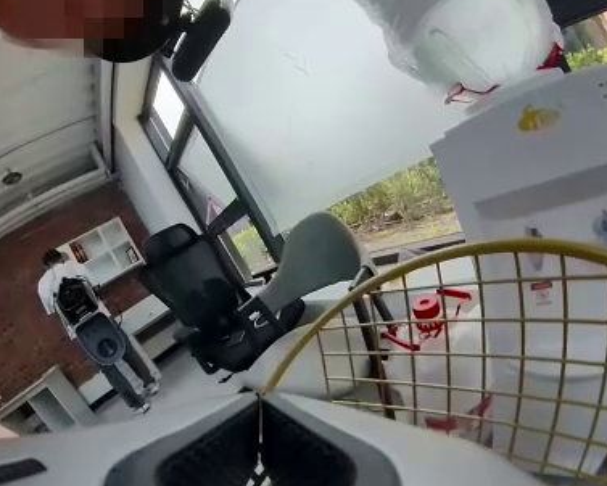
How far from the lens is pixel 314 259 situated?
0.93m

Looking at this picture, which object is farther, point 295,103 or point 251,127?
point 251,127

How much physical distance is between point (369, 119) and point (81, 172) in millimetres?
3561

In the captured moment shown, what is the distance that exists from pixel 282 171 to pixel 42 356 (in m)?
3.42

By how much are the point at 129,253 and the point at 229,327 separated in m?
2.22

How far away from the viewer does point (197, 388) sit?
5.547 feet

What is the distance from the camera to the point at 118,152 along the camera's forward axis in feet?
7.43

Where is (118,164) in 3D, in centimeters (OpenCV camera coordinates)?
(-224.7, -106.3, 247.2)

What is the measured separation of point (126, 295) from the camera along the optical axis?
245.4 cm

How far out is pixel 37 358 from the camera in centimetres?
163.3

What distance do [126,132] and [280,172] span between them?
1.85 m

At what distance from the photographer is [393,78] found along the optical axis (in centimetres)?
87.0

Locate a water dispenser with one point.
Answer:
[541, 160]

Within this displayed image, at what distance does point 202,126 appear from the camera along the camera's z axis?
5.133 ft

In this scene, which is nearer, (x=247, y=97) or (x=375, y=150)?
(x=375, y=150)

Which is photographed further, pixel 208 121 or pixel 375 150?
pixel 208 121

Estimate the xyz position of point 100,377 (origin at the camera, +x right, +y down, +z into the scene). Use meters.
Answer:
(-2.427, 1.593, 2.019)

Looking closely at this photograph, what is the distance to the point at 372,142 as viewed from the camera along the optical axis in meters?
1.06
